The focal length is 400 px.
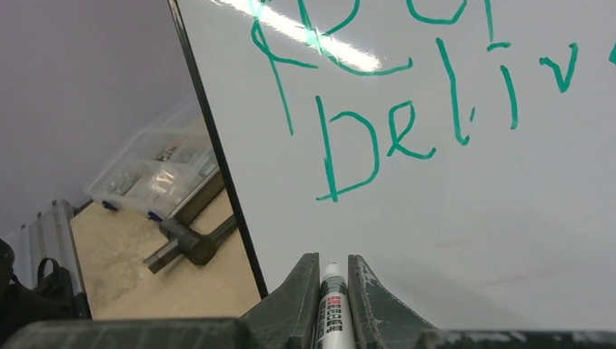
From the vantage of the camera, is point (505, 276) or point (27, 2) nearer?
point (505, 276)

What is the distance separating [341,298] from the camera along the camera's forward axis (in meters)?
0.109

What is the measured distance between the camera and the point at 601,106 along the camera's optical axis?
0.609 feet

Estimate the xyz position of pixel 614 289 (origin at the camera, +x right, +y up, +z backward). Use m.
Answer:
(0.163, -0.061, -0.192)

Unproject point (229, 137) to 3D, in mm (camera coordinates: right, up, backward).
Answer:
(-47, 22, -247)

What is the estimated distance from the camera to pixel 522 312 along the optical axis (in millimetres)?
207

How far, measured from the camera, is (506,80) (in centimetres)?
19.8

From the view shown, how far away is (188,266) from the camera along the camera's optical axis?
43.5 centimetres

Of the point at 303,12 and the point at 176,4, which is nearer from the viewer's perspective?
the point at 303,12

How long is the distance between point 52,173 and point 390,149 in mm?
642

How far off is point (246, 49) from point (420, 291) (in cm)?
17.4

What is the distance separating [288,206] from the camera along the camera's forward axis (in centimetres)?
24.2

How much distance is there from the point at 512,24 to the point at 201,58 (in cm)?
17.4

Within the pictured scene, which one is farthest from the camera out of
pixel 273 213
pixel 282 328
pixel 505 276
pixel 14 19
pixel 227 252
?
pixel 14 19

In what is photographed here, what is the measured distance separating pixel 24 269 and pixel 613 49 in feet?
2.314

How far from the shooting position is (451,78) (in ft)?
0.675

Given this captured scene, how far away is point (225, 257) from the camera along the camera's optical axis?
420mm

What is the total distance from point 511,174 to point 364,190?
8.0 cm

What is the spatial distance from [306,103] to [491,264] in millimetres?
139

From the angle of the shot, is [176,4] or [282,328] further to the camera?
[176,4]

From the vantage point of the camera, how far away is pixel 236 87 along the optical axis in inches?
9.49

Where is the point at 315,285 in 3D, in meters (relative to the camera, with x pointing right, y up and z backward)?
(0.002, -0.032, -0.113)

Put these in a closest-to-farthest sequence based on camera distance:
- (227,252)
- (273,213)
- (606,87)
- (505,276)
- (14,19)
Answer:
(606,87) < (505,276) < (273,213) < (227,252) < (14,19)
